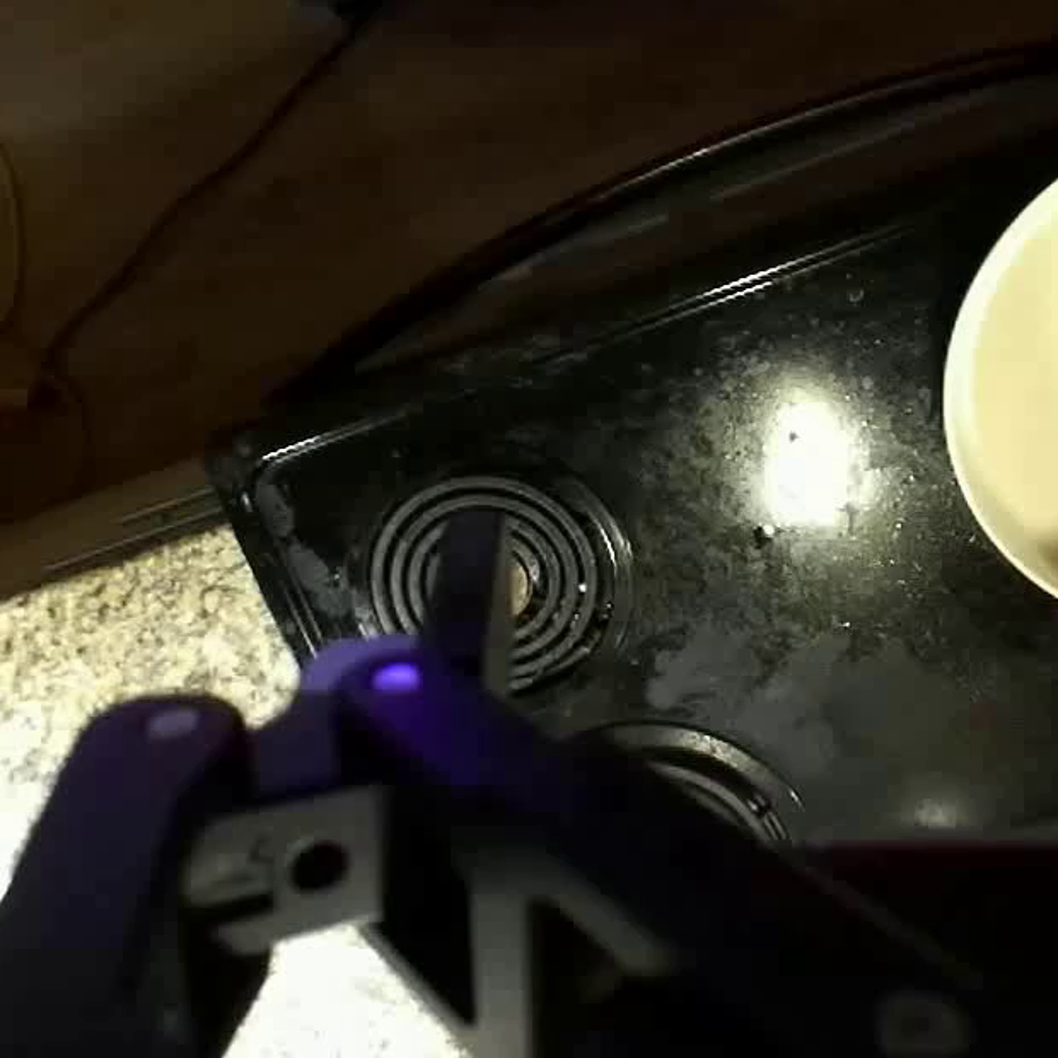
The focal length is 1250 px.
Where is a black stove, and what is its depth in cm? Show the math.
Pixel: (785, 628)
Edges: (803, 213), (1043, 823)
Apparent size = √((1043 - 803)² + (823 - 213)²) = 656 px
True size ≈ 42.3 cm
Depth = focal length · true size / apparent size = 1250 · 42.3 / 656 = 80.6 cm
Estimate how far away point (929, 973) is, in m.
0.074
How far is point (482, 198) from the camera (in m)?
1.609
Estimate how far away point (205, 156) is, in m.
1.624
